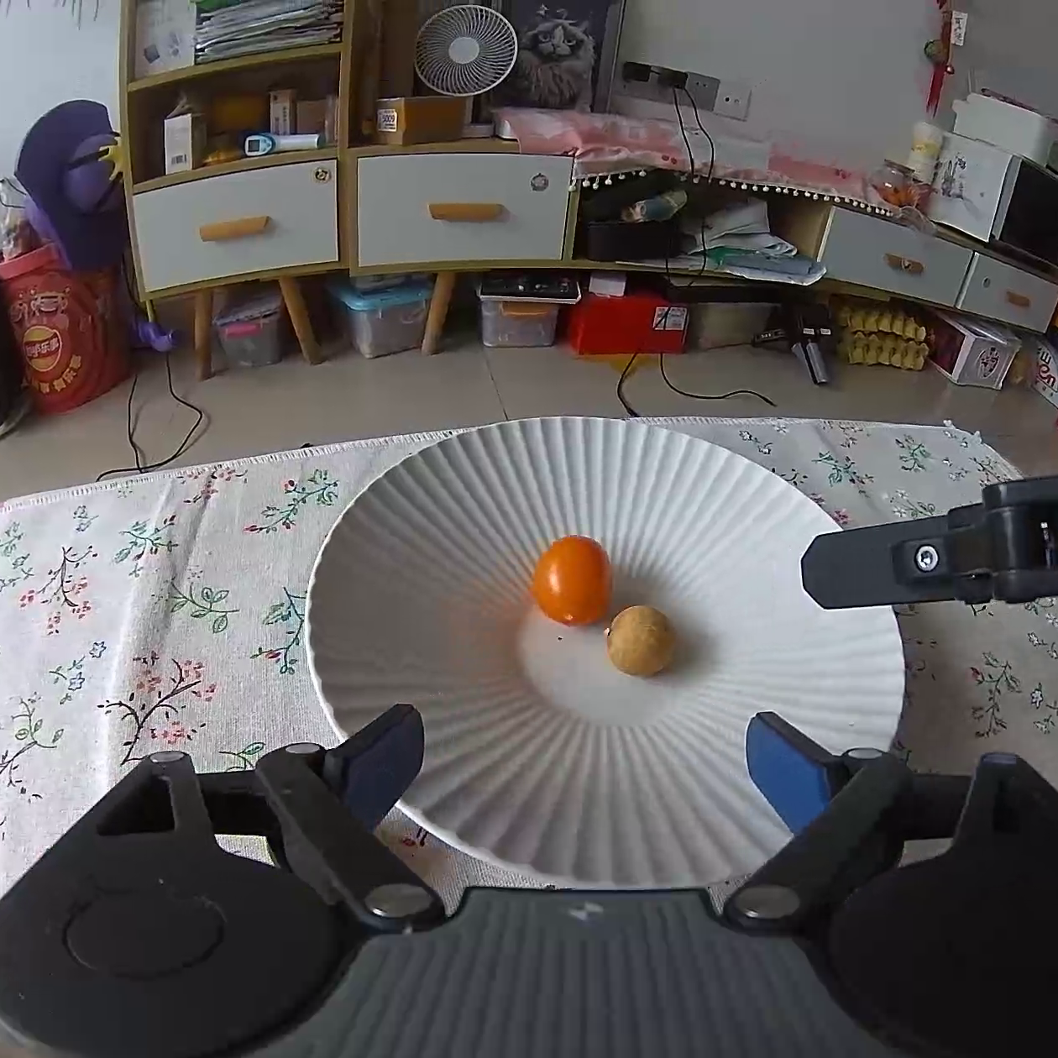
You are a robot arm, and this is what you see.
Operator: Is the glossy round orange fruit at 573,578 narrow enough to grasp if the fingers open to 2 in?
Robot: yes
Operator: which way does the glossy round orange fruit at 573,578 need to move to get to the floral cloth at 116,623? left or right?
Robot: left
